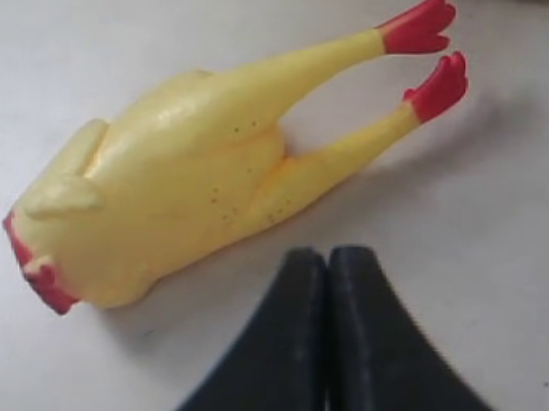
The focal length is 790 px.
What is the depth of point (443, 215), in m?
0.381
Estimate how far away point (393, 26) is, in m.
0.373
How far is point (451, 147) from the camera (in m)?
0.400
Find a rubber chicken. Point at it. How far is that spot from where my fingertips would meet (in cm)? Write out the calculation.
Where the fingertips would meet: pixel (324, 307), depth ≈ 12.0 cm
Rubber chicken: pixel (153, 187), depth ≈ 34.8 cm
Ahead = object depth − fingertip depth = 34.8 − 12.0 = 22.8 cm
Right of the fingertips ≈ -7.6 cm
Down from the fingertips ≈ 0.8 cm
Distance = √(ahead² + right² + down²) = √(22.8² + (-7.6)² + 0.8²) = 24.0 cm
